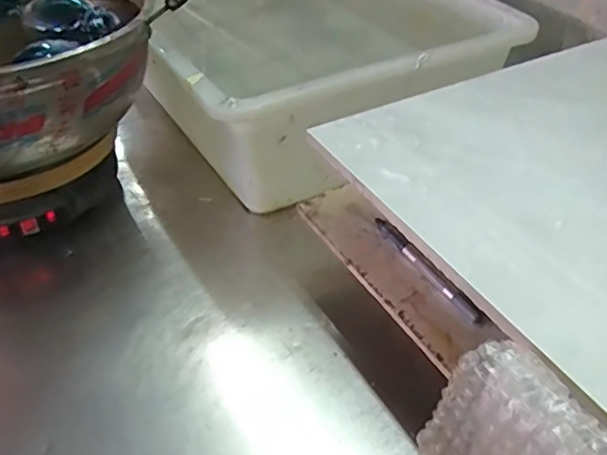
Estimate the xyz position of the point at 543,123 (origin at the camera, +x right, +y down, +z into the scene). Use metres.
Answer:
(0.192, -0.083, 0.457)

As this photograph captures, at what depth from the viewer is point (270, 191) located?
58.8cm

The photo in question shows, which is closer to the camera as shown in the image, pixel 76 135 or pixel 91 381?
pixel 91 381

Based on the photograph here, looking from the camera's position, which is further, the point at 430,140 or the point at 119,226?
the point at 119,226

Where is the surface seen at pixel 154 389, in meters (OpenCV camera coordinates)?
(-0.108, 0.117, 0.412)

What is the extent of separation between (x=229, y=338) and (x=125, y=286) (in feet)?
0.376

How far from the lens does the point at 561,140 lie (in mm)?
434

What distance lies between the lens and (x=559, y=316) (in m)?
0.303

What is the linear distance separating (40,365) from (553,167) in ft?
1.354

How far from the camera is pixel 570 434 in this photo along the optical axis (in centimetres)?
23.4

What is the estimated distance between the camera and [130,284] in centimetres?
50.5

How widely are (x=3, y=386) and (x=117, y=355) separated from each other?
8.6 cm

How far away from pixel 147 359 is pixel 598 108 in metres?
0.413

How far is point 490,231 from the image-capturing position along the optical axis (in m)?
0.355

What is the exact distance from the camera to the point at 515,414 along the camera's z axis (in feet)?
0.830

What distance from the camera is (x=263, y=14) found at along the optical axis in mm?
859

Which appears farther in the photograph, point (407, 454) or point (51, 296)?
point (51, 296)

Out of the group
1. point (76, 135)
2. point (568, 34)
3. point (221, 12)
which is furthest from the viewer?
point (221, 12)

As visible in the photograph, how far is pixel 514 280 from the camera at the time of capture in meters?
0.321

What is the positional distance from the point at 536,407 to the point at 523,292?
3.20 inches

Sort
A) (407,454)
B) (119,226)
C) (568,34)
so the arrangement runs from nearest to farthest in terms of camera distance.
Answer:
(407,454)
(119,226)
(568,34)

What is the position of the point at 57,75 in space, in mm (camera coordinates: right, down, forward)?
(-185, -115, 430)

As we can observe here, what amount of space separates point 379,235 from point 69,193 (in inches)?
11.70
